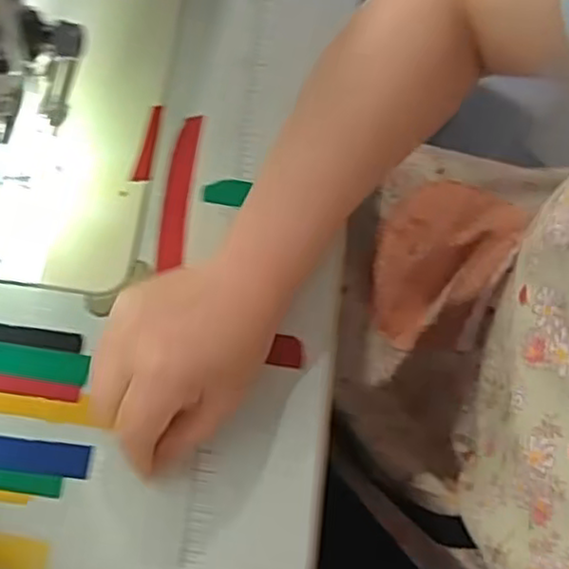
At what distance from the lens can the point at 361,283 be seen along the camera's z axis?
0.568 m

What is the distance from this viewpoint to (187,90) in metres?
0.425

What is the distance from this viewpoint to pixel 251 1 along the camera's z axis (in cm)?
43.5

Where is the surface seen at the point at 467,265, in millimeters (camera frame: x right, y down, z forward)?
(146, -17, 554)

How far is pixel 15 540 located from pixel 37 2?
0.336 meters

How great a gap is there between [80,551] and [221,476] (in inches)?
3.30

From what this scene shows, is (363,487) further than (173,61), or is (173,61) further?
(363,487)

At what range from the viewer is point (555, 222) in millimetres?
310

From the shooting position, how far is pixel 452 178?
57.9 centimetres

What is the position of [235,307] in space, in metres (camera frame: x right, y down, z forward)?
(-0.025, 0.011, 0.344)

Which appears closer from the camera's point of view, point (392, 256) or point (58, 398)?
point (58, 398)

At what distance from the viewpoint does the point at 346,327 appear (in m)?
0.563

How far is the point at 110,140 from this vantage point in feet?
1.357

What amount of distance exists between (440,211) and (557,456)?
0.297m

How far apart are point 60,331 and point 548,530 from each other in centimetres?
26.7

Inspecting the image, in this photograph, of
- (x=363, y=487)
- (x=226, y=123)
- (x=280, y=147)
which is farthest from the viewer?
(x=363, y=487)

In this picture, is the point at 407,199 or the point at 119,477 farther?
the point at 407,199

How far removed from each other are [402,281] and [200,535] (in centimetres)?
27.4

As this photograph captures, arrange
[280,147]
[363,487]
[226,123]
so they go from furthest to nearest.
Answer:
[363,487]
[226,123]
[280,147]

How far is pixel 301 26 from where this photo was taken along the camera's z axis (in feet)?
1.403

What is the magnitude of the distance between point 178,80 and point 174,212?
0.299 feet

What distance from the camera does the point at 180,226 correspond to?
1.335 ft

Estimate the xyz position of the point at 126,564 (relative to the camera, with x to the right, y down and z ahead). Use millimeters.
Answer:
(-84, 146, 370)
